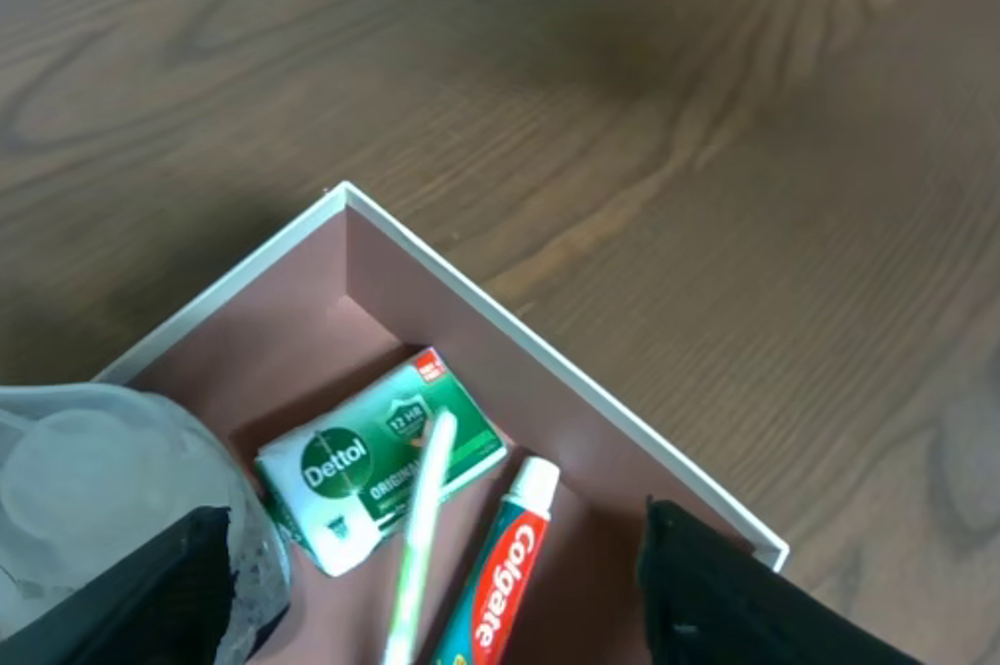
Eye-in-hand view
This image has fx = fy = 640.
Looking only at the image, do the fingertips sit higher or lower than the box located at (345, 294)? The fingertips are lower in the image.
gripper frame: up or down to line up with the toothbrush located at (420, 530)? The gripper should go down.
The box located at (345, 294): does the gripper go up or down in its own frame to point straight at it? Move the gripper down.
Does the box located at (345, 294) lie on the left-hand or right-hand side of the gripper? Hmm, left.
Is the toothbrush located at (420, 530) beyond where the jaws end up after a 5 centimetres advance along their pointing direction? Yes
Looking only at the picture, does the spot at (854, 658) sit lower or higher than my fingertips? The spot at (854, 658) is lower in the picture.
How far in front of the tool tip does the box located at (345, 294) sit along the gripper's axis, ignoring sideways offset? 21.3 centimetres along the approach axis.
